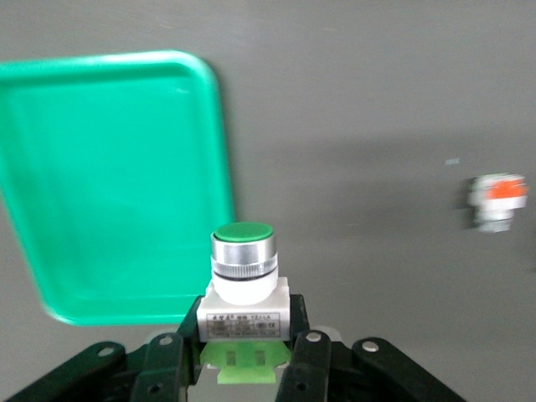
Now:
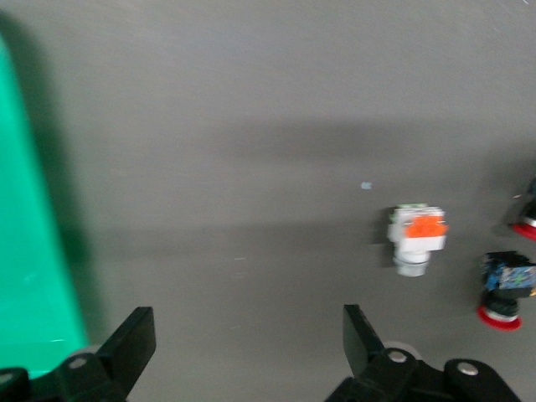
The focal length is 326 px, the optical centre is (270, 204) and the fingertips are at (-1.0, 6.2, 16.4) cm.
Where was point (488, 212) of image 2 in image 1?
out of view
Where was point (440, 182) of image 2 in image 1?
[518, 154]
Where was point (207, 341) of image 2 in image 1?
[321, 295]
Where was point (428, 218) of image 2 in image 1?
[509, 182]
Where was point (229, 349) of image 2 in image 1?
[338, 302]
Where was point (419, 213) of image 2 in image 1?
[501, 179]
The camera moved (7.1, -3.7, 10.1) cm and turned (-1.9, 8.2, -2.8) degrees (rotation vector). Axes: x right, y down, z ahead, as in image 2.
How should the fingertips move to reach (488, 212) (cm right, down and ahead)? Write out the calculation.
In image 1: out of view, so can't triangulate
Depth ≈ 31.0 cm
Right of the camera ≈ 21.0 cm
Down from the camera ≈ 0.7 cm
From the fingertips = (right, down, depth) − fingertips = (21.0, 0.7, 31.0) − (-1.0, 6.2, 16.4) = (22.0, -5.5, 14.6) cm
Between the fingers? no
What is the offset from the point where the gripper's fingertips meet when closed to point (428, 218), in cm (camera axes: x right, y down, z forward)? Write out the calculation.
In image 1: (509, 182)
Lens distortion: small
With the camera's turn undone = (509, 182) rotated by (1.9, -8.2, 2.8) degrees = (445, 183)
Parallax in y = 183 − 218 = -35 px
Pixels from centre = 183 − 204 = -21 px
Depth = (focal length × move down − pixels from centre × move ahead) / parallax = (326 × (-3.7) − (-21) × 10.1) / (-35) = (-1206.2 − (-212.1)) / (-35) = -994.1 / (-35) = 28.4 cm
Right of the camera = (x − centre x) × depth / focal length = (428 − 270) × 28.4 / 326 = 13.8 cm
Down from the camera = (y − centre y) × depth / focal length = (218 − 204) × 28.4 / 326 = 1.2 cm
From the fingertips = (right, down, depth) − fingertips = (13.8, 1.2, 28.4) − (-1.0, 6.2, 16.4) = (14.8, -5.0, 12.0) cm
Between the fingers? no
